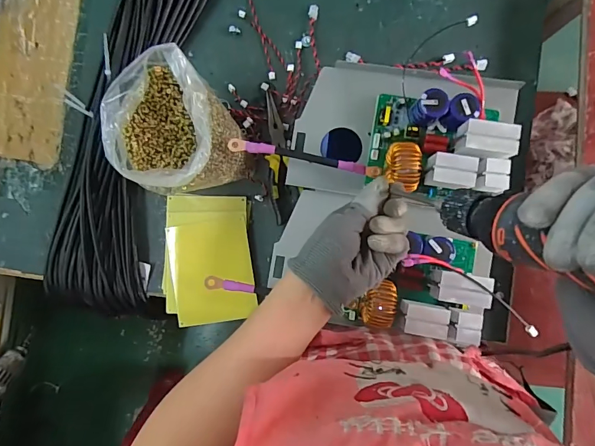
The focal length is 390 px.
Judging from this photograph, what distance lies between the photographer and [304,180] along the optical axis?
0.520 m

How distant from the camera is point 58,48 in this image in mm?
630

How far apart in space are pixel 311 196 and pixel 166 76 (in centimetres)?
25.4

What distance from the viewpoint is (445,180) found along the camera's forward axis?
1.442 ft

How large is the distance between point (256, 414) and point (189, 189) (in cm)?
34.3

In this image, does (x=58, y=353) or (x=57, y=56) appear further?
(x=58, y=353)

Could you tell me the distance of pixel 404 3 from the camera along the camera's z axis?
60.4cm

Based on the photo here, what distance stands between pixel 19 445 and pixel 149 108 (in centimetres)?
136.7

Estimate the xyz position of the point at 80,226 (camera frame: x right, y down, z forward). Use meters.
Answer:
(-0.323, 0.006, 0.573)

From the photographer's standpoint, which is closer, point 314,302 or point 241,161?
point 314,302

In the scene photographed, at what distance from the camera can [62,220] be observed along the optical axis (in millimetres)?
596

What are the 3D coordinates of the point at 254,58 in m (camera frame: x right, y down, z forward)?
(-0.068, -0.257, 0.613)

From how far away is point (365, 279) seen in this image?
35.9 cm

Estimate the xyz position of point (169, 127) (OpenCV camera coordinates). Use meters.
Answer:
(-0.176, -0.131, 0.532)

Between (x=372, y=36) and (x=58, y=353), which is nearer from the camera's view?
(x=372, y=36)

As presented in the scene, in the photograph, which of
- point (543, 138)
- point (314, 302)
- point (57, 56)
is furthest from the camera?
point (543, 138)

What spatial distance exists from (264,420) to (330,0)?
0.596m

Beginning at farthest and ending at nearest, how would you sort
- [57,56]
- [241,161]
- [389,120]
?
[57,56] > [241,161] > [389,120]

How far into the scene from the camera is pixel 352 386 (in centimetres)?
30.7

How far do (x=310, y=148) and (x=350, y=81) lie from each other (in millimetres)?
99

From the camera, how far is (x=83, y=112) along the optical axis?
0.609 metres

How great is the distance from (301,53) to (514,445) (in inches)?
21.95

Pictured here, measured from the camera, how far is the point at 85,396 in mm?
1399
